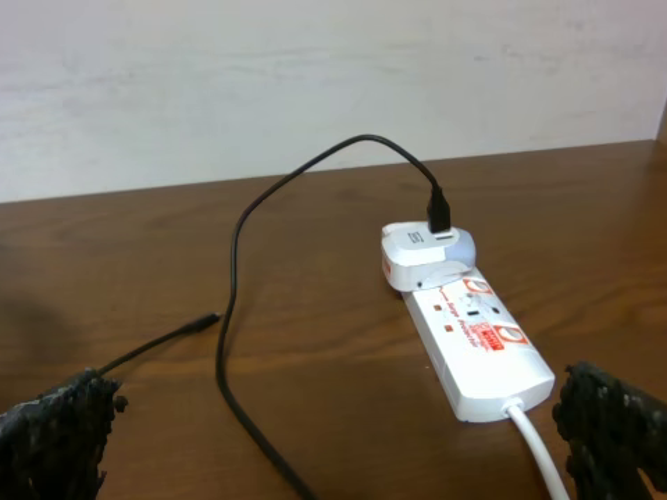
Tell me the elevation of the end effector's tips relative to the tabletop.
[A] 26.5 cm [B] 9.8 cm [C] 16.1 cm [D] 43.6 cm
C
